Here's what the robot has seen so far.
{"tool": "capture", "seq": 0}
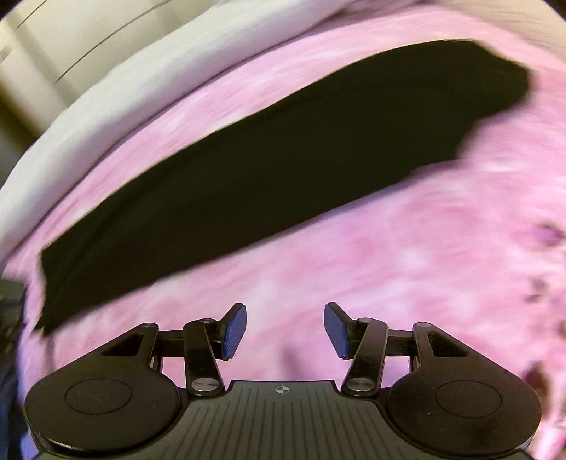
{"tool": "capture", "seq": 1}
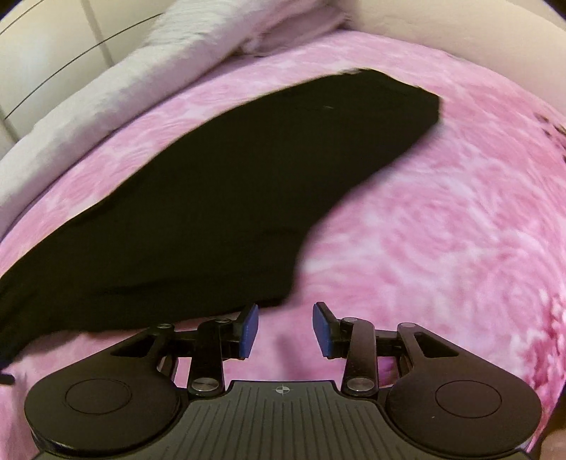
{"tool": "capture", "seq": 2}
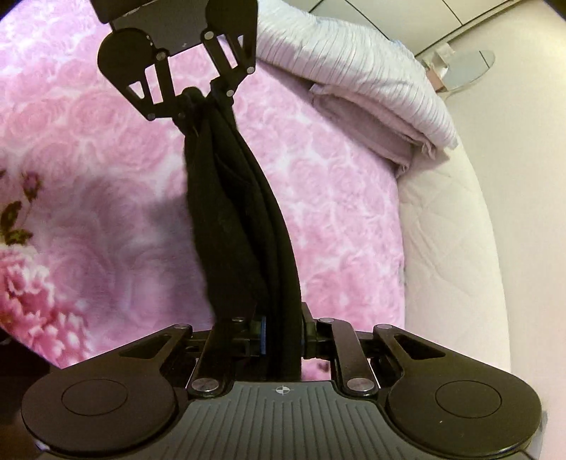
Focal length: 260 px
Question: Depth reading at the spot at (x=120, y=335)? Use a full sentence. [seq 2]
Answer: The range from the camera to the spot at (x=120, y=335) is 10.0 inches.

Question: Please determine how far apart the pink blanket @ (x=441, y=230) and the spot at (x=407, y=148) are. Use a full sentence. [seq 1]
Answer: The straight-line distance between the pink blanket @ (x=441, y=230) and the spot at (x=407, y=148) is 4.8 inches.

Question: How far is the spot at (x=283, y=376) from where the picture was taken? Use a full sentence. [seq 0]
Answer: The z-distance from the camera to the spot at (x=283, y=376) is 7.6 inches.

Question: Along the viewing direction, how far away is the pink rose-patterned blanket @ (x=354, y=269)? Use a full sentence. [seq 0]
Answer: The z-distance from the camera to the pink rose-patterned blanket @ (x=354, y=269) is 8.6 inches.

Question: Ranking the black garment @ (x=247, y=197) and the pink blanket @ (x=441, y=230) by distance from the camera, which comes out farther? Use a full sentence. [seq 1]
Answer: In terms of distance to the camera, between the black garment @ (x=247, y=197) and the pink blanket @ (x=441, y=230) the larger belongs to the black garment.

